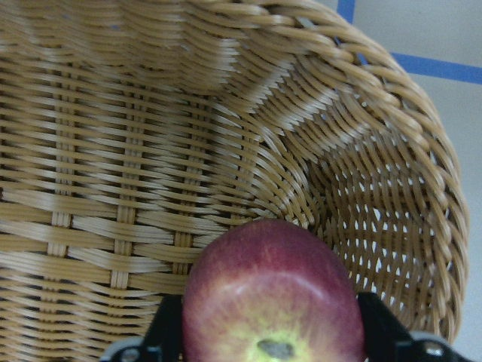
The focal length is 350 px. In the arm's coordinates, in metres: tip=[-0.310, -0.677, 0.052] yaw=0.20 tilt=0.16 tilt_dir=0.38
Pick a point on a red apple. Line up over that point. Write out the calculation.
Red apple: pixel (270, 286)
Spot straight below the gripper: (268, 307)
Gap right in the picture ≈ -0.006 m
Gap up in the picture ≈ 0.023 m
Picture right, in the arm's axes = (cos(yaw), sin(yaw)) = (cos(0.20), sin(0.20)) = (0.980, 0.199)
Picture up, in the arm's axes = (-sin(yaw), cos(yaw)) = (-0.199, 0.980)
Move = gap right · picture right + gap up · picture up = -0.006 · (0.980, 0.199) + 0.023 · (-0.199, 0.980) = (-0.010, 0.021) m
Target = tip + move = (-0.310, -0.677) + (-0.010, 0.021) = (-0.320, -0.656) m
Distance to move = √((-0.010)² + 0.021²) = 0.023 m
Already lined up (within 0.02 m)? 0.023 ≥ 0.02, so no
